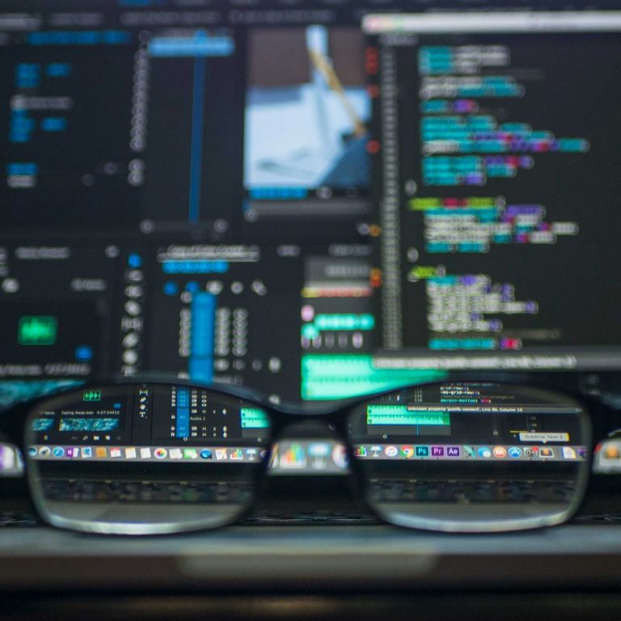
> Camera-to-eyeglasses range in centimeters?
Approximately 17.4 cm
> The glasses lens at (x=145, y=457): how long in centimeters?
Approximately 5.2 cm
> depth from camera for the glasses lens at (x=145, y=457)
Give it in centimeters.
Approximately 17.4 cm
